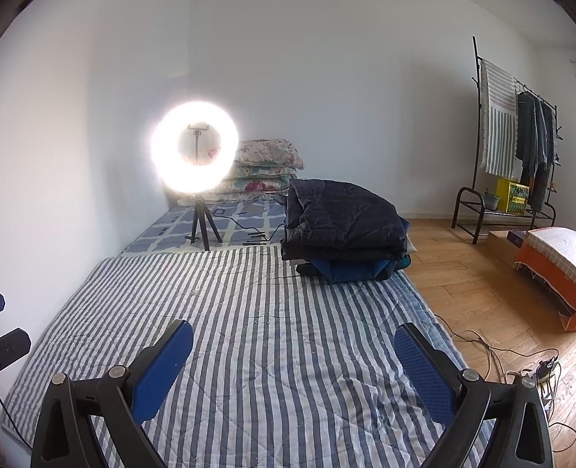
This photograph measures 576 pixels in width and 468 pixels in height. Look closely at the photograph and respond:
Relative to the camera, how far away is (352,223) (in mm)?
546

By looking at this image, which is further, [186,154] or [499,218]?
[499,218]

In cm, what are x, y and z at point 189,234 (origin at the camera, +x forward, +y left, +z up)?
(94.8, 40.7, 0.1)

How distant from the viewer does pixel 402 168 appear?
178.7 centimetres

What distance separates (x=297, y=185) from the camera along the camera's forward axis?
26.99 inches

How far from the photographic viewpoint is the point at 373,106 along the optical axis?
159.7 cm

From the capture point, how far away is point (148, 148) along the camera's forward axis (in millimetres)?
1047

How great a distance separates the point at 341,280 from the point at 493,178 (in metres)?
2.119

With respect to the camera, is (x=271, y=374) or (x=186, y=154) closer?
(x=271, y=374)

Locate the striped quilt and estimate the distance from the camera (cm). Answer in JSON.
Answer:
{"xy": [251, 331], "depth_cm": 44.9}

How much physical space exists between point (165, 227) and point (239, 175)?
499 millimetres

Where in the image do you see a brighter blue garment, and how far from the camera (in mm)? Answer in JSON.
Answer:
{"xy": [349, 270], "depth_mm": 563}

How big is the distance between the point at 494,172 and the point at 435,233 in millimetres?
766

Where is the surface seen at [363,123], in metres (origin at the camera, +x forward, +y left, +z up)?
(1.652, -0.571, 0.852)

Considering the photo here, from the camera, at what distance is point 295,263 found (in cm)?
63.6

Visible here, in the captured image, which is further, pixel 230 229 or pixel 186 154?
pixel 230 229

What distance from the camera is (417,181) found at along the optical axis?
5.977ft

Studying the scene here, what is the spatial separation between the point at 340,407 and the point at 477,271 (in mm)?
1369

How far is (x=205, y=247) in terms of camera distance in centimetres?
79.7
